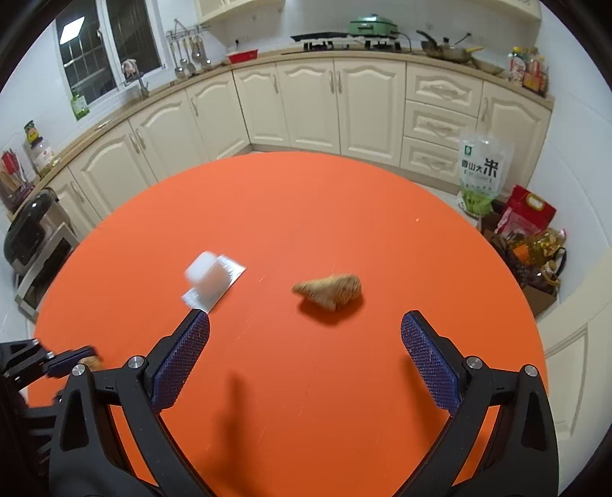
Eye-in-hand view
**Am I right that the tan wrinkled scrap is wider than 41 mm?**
no

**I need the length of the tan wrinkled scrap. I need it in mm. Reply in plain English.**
It's about 36 mm long.

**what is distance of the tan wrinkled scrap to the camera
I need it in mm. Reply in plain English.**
Around 138 mm.

